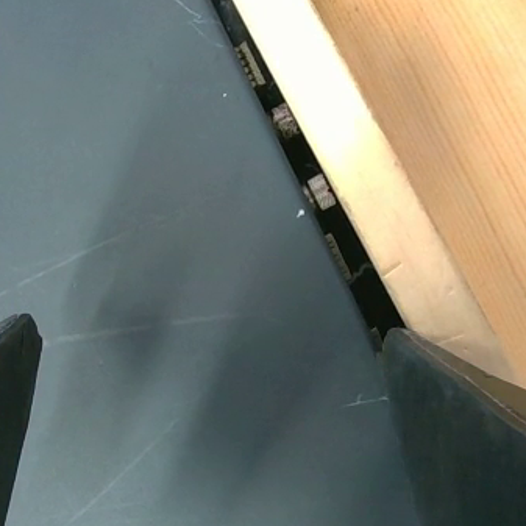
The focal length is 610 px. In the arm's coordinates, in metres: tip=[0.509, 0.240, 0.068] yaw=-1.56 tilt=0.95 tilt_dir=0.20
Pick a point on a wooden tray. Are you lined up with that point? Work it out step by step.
Wooden tray: pixel (483, 46)
Spot straight below the gripper: (214, 339)
Error right in the image ≈ 0.074 m
Error up in the image ≈ 0.084 m
Image right, in the arm's axes = (cos(yaw), sin(yaw)) = (cos(-1.56), sin(-1.56)) = (0.011, -1.000)
Image up, in the arm's axes = (-sin(yaw), cos(yaw)) = (1.000, 0.011)
Move = error right × image right + error up × image up = 0.074 × (0.011, -1.000) + 0.084 × (1.000, 0.011) = (0.085, -0.073) m
Goal = tip + move = (0.509, 0.240) + (0.085, -0.073) = (0.594, 0.167) m
Distance to move = √(0.085² + (-0.073)²) = 0.112 m
Lined up (within 0.02 m)? 0.112 ≥ 0.02, so no
